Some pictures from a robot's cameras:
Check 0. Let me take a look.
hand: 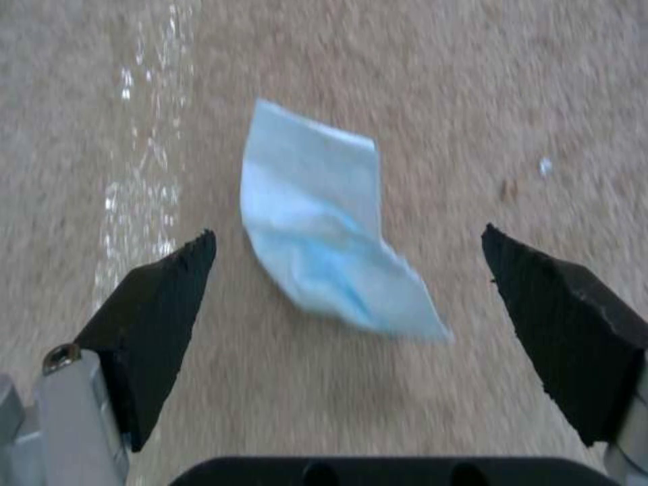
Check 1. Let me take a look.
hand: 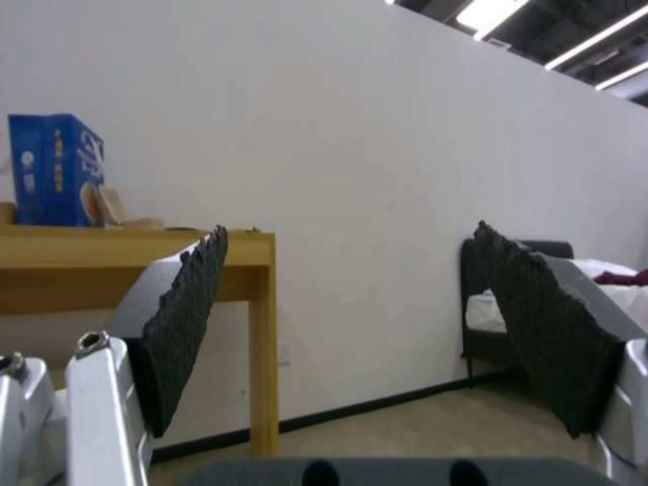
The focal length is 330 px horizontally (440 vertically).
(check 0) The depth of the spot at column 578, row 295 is 8 cm.
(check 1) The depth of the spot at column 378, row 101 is 219 cm.
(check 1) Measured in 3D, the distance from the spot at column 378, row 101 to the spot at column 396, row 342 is 119 cm.
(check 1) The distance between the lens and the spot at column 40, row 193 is 113 cm.
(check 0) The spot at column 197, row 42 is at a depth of 20 cm.
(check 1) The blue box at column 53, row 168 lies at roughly 114 cm from the camera.
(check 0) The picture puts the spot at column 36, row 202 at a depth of 17 cm.
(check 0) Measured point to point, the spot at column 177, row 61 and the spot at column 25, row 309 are 13 cm apart.
